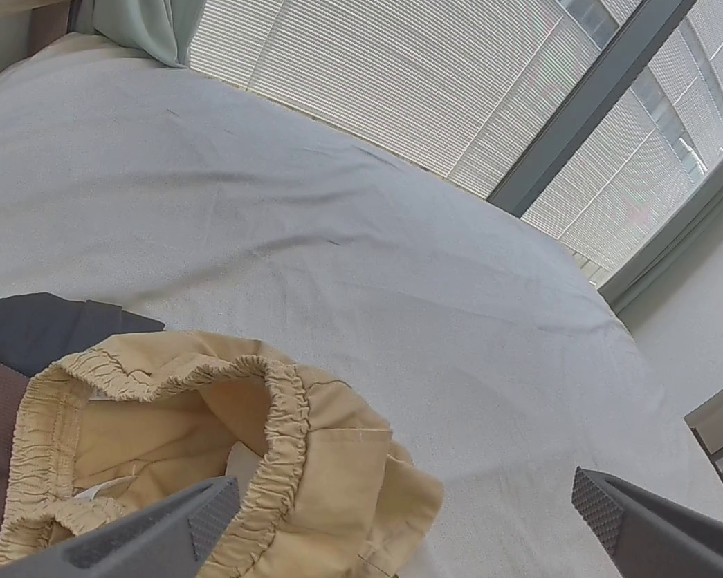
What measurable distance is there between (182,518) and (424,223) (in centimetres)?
79.0

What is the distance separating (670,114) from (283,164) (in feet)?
5.471

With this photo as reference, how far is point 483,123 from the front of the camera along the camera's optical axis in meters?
1.214

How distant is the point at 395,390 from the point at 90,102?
67.0cm

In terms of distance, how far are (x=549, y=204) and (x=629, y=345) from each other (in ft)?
2.285

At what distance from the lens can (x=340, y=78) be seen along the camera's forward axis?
104.7 centimetres

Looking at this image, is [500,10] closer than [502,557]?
No

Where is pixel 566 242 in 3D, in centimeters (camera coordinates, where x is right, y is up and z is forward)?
(101.0, 23.9, 159.4)

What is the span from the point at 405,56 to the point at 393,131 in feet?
0.838

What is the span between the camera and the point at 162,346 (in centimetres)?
21.7

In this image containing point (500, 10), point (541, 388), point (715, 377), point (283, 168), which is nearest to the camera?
point (541, 388)

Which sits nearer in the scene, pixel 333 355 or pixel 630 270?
pixel 333 355

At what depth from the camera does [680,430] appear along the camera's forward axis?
768 mm

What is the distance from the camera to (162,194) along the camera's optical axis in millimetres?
436

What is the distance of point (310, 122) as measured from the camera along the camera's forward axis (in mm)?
946

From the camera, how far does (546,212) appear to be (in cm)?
144.5

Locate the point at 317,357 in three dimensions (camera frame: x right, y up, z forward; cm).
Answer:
(-4.8, -7.3, 38.5)

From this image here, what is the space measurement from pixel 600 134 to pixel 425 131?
745mm

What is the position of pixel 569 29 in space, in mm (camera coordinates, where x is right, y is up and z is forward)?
(721, 947, 987)

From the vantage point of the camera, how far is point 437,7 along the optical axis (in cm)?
92.2

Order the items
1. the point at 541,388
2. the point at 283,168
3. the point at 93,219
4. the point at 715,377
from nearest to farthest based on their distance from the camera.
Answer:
the point at 93,219 < the point at 541,388 < the point at 283,168 < the point at 715,377

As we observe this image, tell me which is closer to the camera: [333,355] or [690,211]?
[333,355]

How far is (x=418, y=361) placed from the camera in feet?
1.508
